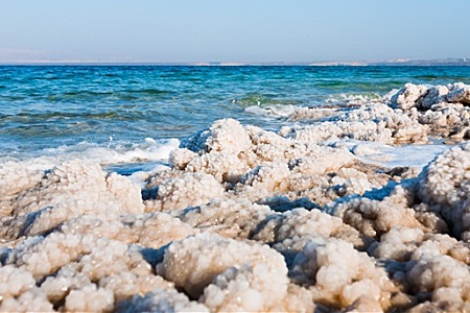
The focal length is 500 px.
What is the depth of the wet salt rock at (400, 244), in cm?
198.3
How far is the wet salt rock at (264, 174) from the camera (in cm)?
380.5
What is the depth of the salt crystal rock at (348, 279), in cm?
157.8
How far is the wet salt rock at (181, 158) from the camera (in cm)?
477.0
